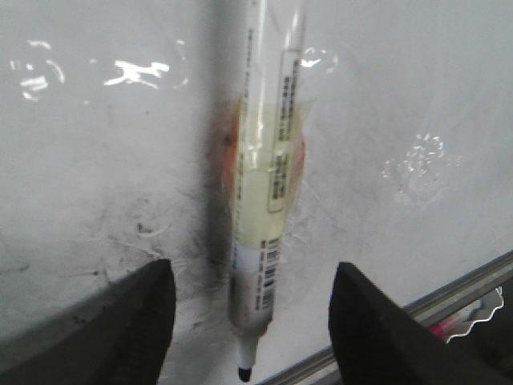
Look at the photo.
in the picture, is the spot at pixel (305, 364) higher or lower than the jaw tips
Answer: In the picture, the spot at pixel (305, 364) appears lower than the jaw tips.
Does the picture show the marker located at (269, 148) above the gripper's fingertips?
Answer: Yes.
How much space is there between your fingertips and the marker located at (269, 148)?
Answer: Close to 0.042 m.
